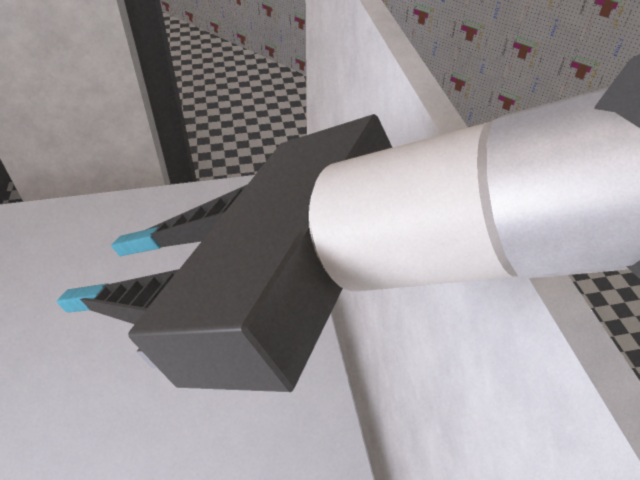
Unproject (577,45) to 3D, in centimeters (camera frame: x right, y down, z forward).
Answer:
(76.6, -57.9, 157.4)

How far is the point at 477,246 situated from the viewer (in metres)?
0.15

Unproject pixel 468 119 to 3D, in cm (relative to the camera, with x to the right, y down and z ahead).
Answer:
(55.2, -44.8, 196.6)

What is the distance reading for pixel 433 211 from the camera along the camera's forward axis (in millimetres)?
156

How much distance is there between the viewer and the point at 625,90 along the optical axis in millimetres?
127

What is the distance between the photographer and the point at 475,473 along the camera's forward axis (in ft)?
1.18

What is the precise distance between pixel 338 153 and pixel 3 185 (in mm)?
1929

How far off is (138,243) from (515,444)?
23.9 cm

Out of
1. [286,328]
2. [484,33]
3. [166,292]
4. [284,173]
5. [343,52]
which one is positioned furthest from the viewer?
[484,33]

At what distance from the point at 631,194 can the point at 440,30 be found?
188.7 centimetres

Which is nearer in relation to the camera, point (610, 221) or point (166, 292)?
point (610, 221)

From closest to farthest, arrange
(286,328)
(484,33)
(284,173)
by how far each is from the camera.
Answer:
(286,328) < (284,173) < (484,33)

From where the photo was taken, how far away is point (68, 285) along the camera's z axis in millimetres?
773

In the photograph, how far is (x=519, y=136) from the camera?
0.14 meters

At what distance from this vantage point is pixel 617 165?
128 millimetres

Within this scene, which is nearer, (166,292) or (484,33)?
(166,292)

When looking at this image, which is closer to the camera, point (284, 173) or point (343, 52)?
point (284, 173)

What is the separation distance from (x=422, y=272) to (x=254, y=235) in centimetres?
6.6

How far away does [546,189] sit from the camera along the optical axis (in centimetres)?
13.8

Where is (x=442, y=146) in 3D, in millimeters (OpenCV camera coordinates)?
(38, -29, 162)

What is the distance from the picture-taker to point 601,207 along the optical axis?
5.16 inches

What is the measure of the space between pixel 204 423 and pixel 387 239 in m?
0.54

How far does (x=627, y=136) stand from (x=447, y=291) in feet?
0.81
